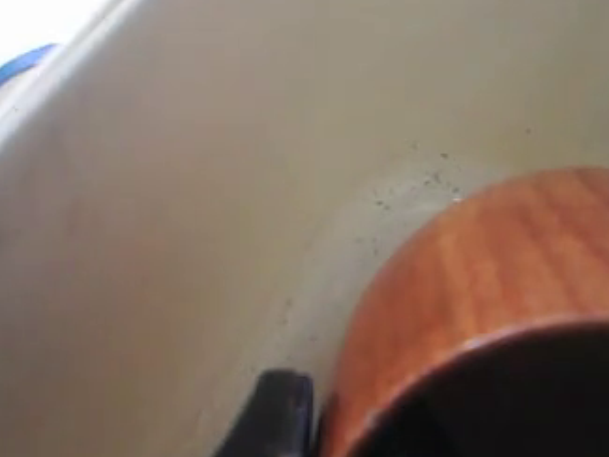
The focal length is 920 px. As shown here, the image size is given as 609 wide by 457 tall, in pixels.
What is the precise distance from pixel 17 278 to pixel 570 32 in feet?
0.552

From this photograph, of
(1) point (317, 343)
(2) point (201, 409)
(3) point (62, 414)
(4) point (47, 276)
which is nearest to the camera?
(4) point (47, 276)

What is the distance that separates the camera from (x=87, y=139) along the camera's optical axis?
125mm

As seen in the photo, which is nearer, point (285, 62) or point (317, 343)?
point (285, 62)

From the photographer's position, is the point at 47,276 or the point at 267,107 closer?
the point at 47,276

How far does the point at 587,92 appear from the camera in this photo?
247 mm

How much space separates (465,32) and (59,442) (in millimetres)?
146

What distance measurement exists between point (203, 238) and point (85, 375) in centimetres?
3.8

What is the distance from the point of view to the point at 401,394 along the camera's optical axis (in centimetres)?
9.1

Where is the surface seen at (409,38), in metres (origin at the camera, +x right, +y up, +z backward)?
(0.026, 0.048, -0.228)

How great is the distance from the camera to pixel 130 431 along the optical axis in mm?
179

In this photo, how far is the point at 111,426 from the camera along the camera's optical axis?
0.169 metres

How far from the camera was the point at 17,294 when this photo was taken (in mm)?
123

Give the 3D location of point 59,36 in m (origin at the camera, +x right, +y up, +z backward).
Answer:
(-0.061, 0.048, -0.231)

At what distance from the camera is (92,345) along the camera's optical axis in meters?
0.150

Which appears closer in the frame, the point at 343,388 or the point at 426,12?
the point at 343,388

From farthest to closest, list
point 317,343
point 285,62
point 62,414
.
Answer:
point 317,343 > point 285,62 > point 62,414

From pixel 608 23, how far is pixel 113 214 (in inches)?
5.89

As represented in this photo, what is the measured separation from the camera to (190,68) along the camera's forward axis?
14.5 cm

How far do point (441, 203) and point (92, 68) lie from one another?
167mm

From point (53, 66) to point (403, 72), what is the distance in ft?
0.444

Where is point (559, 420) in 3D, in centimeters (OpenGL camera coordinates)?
(3.4, -2.6, -12.4)

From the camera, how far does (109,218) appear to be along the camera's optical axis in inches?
5.46
